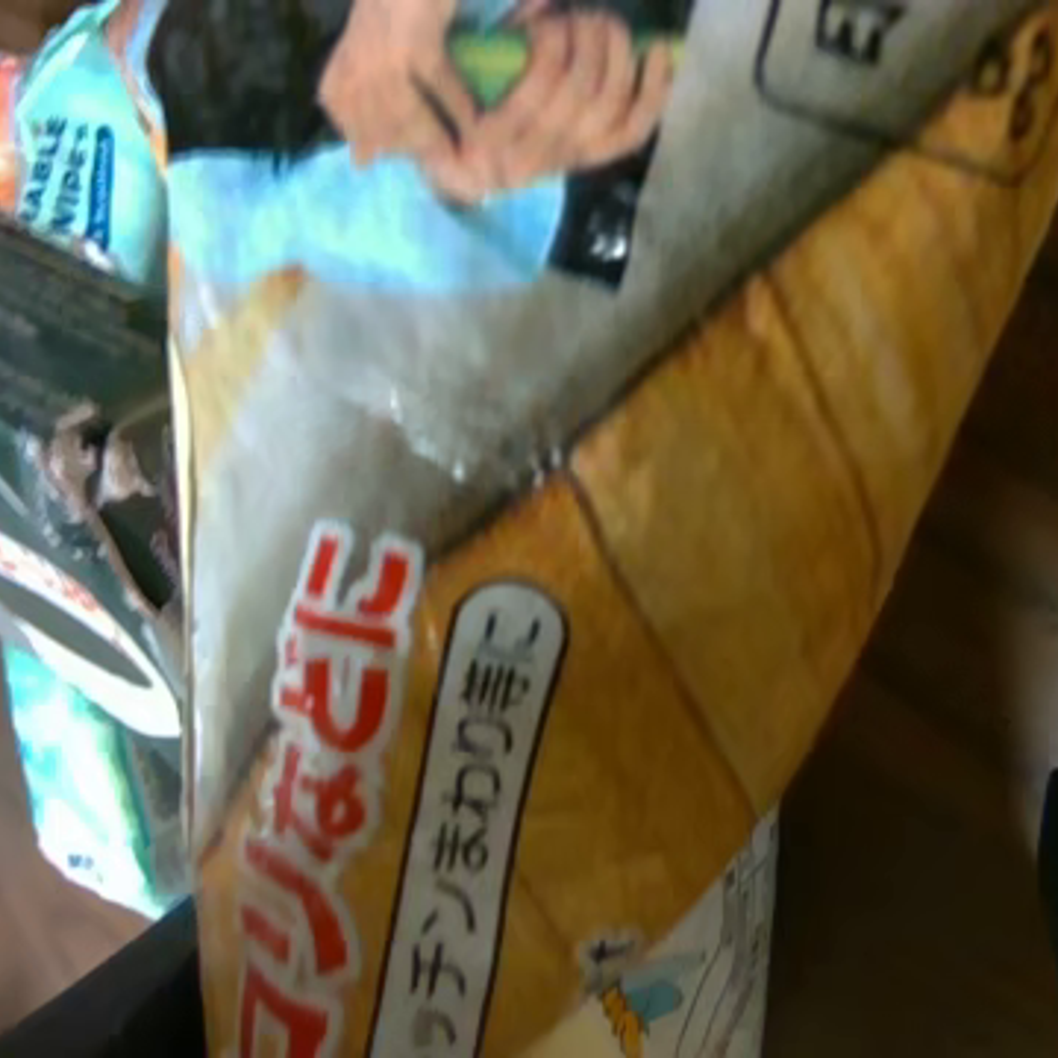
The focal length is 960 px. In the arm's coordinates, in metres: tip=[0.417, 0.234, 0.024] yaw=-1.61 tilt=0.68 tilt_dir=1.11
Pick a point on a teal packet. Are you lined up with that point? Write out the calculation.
Teal packet: at (89, 204)
Going straight down, the gripper lands at: (819, 766)
Offset right in the image ≈ -0.099 m
Offset up in the image ≈ 0.072 m
Image right, in the arm's axes = (cos(yaw), sin(yaw)) = (cos(-1.61), sin(-1.61)) = (-0.039, -0.999)
Image up, in the arm's axes = (-sin(yaw), cos(yaw)) = (0.999, -0.039)
Move = offset right × image right + offset up × image up = -0.099 × (-0.039, -0.999) + 0.072 × (0.999, -0.039) = (0.076, 0.096) m
Goal = tip + move = (0.417, 0.234) + (0.076, 0.096) = (0.493, 0.330) m
Distance to move = √(0.076² + 0.096²) = 0.122 m
Lined up (within 0.02 m)? 0.122 ≥ 0.02, so no
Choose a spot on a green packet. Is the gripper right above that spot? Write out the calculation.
Green packet: at (101, 768)
Going straight down, the gripper lands at: (819, 766)
Offset right in the image ≈ -0.142 m
Offset up in the image ≈ -0.030 m
Image right, in the arm's axes = (cos(yaw), sin(yaw)) = (cos(-1.61), sin(-1.61)) = (-0.039, -0.999)
Image up, in the arm's axes = (-sin(yaw), cos(yaw)) = (0.999, -0.039)
Move = offset right × image right + offset up × image up = -0.142 × (-0.039, -0.999) + (-0.030) × (0.999, -0.039) = (-0.024, 0.143) m
Goal = tip + move = (0.417, 0.234) + (-0.024, 0.143) = (0.393, 0.377) m
Distance to move = √((-0.024)² + 0.143²) = 0.145 m
Lined up (within 0.02 m)? 0.145 ≥ 0.02, so no
